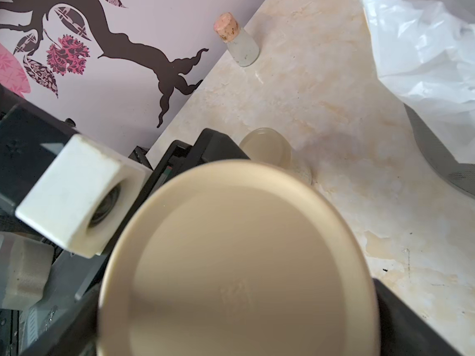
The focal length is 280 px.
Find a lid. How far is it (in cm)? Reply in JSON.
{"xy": [239, 295], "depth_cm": 8.2}
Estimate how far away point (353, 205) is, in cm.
40.2
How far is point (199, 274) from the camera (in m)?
0.085
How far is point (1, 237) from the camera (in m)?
0.712
